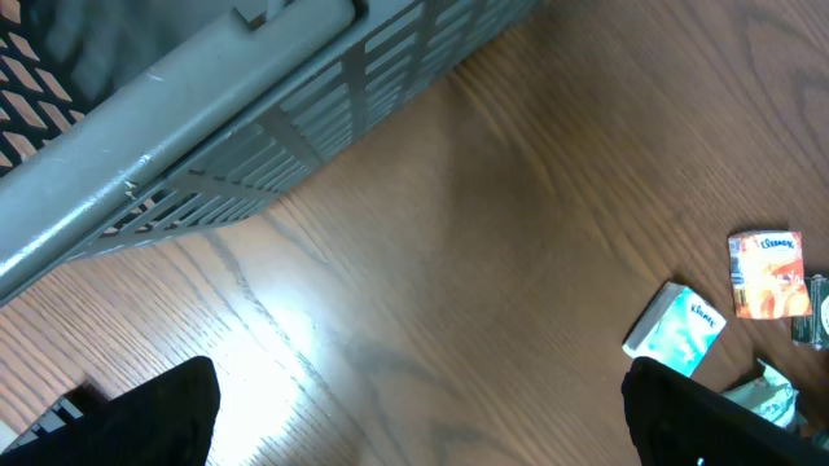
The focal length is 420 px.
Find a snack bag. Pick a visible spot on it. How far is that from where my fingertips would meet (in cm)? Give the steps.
Where the fingertips would meet: pixel (413, 382), depth ≈ 9.5 cm
Snack bag: pixel (767, 251), depth ≈ 35.3 cm
Ahead = object depth - fingertip depth = 35.3 - 9.5 = 25.8 cm
Right of the fingertips ≈ 29.8 cm
Down from the fingertips ≈ -1.9 cm
Total distance = √(ahead² + right² + down²) = √(25.8² + 29.8² + (-1.9)²) = 39.5 cm
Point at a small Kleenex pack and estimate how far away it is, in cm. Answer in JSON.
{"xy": [680, 324], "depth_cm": 34.7}
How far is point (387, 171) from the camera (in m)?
0.358
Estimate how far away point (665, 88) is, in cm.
38.0
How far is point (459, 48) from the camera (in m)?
0.263
